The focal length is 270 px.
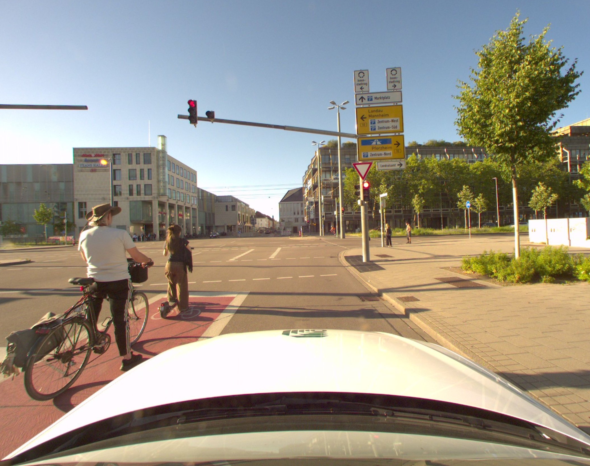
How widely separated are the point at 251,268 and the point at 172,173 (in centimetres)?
6976

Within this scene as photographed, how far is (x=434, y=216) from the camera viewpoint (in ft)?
221

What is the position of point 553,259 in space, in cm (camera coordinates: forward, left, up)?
(631, -608, -61)

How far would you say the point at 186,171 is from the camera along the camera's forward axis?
262 ft

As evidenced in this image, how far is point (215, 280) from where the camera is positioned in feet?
26.3

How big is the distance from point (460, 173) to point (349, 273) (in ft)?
191

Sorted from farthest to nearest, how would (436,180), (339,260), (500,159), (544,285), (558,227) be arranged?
(436,180)
(558,227)
(339,260)
(500,159)
(544,285)

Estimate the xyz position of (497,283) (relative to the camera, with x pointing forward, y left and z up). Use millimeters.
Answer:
(6177, -4623, -1135)

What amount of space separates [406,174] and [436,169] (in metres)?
6.64

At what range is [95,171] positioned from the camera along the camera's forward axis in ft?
201

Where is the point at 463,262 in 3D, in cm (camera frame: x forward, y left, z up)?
(806, -503, -85)

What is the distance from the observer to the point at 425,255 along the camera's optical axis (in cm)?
1227

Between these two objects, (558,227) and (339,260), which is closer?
(339,260)

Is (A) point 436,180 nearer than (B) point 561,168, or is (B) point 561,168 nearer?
(A) point 436,180

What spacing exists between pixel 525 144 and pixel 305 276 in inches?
273

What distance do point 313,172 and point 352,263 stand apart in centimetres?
5794

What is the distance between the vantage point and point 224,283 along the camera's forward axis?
7.52 m

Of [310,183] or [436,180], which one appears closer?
[436,180]

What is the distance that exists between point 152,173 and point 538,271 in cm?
6878

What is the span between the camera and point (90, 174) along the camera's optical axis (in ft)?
201

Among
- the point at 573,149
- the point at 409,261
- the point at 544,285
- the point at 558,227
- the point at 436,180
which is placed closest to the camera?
the point at 544,285

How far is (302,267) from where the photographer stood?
10.1 m

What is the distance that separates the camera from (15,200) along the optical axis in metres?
60.5
